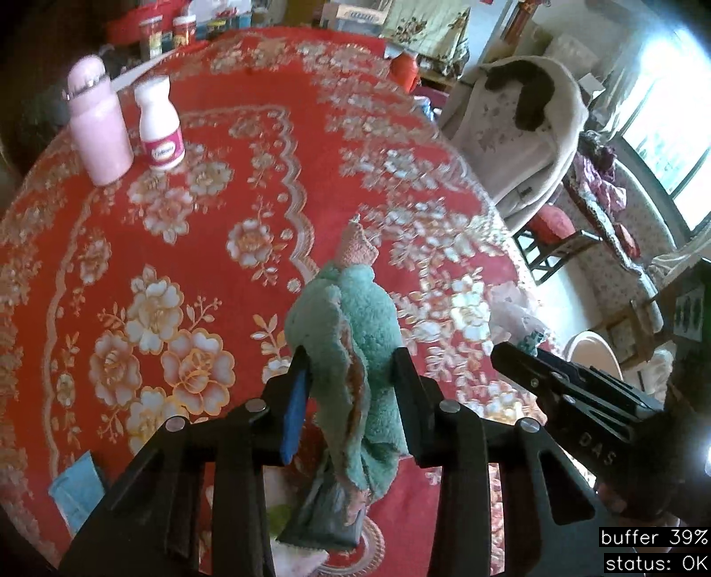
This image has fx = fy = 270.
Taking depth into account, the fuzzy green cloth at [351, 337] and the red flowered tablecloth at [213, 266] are 153 millimeters apart.
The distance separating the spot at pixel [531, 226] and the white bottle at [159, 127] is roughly 1522 millimeters.
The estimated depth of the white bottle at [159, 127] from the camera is 195 millimeters.
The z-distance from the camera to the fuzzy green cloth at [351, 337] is 104 millimeters.
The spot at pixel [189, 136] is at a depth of 276 millimeters.
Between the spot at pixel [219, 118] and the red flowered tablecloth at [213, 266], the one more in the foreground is the red flowered tablecloth at [213, 266].
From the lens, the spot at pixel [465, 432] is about 64 millimeters away.
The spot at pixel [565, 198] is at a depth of 1686 millimeters.
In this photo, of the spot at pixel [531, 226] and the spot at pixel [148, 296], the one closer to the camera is the spot at pixel [148, 296].
